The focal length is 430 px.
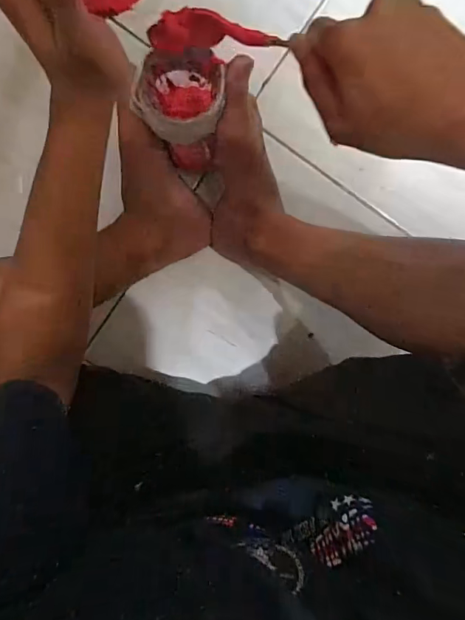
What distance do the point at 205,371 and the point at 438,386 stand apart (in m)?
0.323

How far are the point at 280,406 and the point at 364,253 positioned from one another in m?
0.179

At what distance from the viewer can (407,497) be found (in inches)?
14.48

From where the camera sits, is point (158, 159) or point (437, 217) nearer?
point (158, 159)

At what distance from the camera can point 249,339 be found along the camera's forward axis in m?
0.605

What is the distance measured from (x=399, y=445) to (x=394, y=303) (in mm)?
126

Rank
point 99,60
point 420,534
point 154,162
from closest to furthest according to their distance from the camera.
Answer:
1. point 99,60
2. point 420,534
3. point 154,162

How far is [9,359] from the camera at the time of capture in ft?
1.175

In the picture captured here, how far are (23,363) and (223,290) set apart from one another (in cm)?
29.5

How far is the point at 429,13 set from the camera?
0.254m

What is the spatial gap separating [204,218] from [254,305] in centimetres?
13.8

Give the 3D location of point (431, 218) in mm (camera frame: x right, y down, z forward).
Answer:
(259, -120, 566)

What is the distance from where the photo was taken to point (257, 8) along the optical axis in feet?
1.895

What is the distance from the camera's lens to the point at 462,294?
0.344 m

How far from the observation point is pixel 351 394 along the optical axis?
0.423 m

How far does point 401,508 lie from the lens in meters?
0.368

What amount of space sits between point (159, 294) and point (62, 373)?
0.233 meters

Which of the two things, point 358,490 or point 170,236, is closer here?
point 358,490

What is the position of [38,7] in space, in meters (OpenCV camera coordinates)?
(-0.112, -0.174, 0.249)

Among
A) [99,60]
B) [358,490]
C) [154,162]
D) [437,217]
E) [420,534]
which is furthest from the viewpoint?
[437,217]

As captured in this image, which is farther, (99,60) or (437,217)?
(437,217)

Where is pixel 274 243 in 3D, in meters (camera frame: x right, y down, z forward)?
(0.046, -0.072, 0.473)

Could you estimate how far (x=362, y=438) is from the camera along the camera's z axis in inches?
16.11
